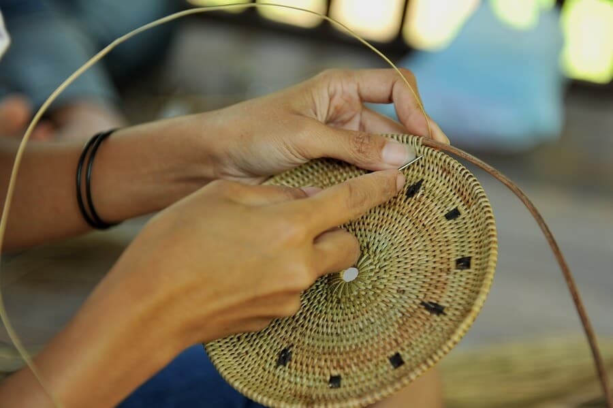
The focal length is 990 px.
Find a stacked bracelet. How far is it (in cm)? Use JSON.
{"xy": [91, 210], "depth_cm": 62.6}
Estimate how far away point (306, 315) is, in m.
0.54
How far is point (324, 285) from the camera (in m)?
0.56
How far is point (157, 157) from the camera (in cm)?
61.4
